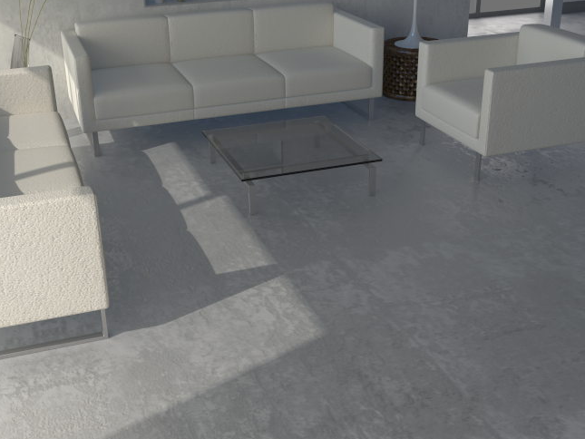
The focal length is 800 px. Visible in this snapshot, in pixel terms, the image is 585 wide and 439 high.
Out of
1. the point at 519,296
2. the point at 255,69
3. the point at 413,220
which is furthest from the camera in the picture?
the point at 255,69

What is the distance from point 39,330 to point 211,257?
823 mm

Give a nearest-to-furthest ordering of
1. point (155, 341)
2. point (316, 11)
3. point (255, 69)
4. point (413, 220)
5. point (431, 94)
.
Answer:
point (155, 341) < point (413, 220) < point (431, 94) < point (255, 69) < point (316, 11)

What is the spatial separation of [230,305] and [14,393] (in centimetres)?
87

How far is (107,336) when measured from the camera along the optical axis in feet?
9.51

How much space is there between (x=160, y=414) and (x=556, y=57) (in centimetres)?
299

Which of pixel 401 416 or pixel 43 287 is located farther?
pixel 43 287

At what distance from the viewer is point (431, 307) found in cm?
309

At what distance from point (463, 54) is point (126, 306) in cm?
252

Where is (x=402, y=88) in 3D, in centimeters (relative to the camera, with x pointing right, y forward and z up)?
(77, 569, 93)

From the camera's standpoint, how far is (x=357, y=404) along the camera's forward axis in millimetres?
2558

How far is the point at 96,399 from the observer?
8.48ft

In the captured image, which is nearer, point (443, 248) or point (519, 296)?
point (519, 296)

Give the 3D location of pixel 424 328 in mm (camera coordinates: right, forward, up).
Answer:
(480, 2949, -397)

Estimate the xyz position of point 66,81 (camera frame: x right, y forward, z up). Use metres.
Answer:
(-1.48, 5.21, 0.91)

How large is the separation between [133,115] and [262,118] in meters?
0.97

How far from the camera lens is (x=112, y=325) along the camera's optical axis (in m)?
2.99

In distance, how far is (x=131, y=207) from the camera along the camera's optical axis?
3971 mm

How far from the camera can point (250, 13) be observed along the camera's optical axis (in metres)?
5.22

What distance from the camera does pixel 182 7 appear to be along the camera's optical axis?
5281 millimetres

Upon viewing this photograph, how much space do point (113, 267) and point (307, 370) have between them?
1.10 metres

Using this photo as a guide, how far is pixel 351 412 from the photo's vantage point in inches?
99.3

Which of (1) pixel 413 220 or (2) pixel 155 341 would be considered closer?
(2) pixel 155 341
